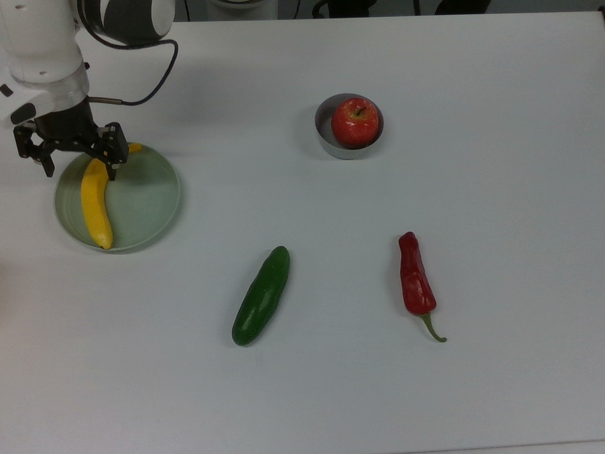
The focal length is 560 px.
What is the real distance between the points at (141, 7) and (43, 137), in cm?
25.9
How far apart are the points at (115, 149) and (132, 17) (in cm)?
21.4
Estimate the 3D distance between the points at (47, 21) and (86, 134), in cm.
19.8
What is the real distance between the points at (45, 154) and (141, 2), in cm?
29.5
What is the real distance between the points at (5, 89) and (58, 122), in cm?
7.4
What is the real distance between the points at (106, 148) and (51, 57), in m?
0.20
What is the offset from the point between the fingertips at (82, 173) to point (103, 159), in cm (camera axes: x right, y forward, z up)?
4.7, -4.4, 1.5
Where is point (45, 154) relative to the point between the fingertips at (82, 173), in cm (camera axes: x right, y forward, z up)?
-3.4, -5.3, 2.2
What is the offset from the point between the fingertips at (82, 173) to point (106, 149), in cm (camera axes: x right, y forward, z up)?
4.9, -3.5, 3.2
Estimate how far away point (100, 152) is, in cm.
81.4
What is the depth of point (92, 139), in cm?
79.2
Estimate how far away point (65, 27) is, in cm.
63.7
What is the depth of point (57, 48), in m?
0.64
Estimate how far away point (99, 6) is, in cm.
65.3
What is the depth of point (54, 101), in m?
0.69
